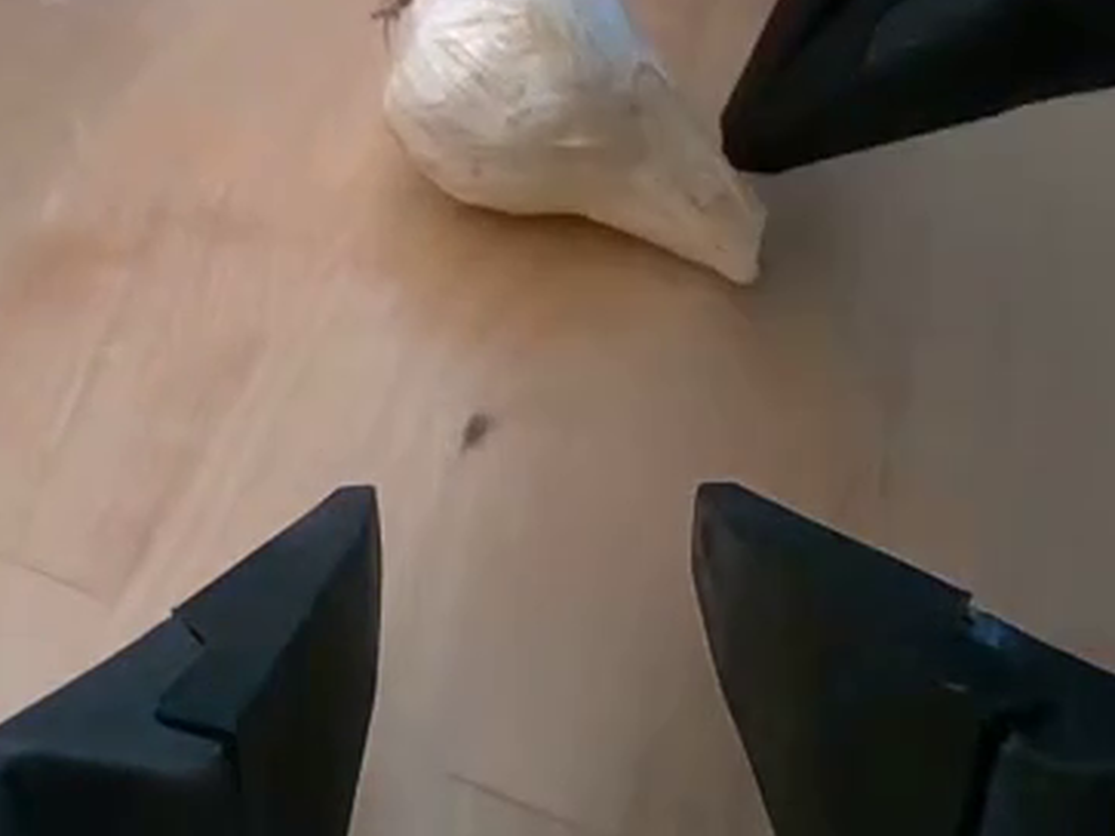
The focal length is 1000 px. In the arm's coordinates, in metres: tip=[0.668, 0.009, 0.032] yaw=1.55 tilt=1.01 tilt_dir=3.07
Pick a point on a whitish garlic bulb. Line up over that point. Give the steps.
Whitish garlic bulb: at (545, 127)
Spot straight below the gripper: (503, 637)
Offset right in the picture ≈ 0.004 m
Offset up in the picture ≈ 0.064 m
Picture right, in the arm's axes = (cos(yaw), sin(yaw)) = (cos(1.55), sin(1.55)) = (0.021, 1.000)
Picture up, in the arm's axes = (-sin(yaw), cos(yaw)) = (-1.000, 0.021)
Move = offset right * picture right + offset up * picture up = 0.004 * (0.021, 1.000) + 0.064 * (-1.000, 0.021) = (-0.064, 0.005) m
New position = tip + move = (0.668, 0.009) + (-0.064, 0.005) = (0.604, 0.014) m
Distance to move = sqrt((-0.064)^2 + 0.005^2) = 0.064 m
Lined up before the move (within 0.02 m)? 0.064 >= 0.02, so no
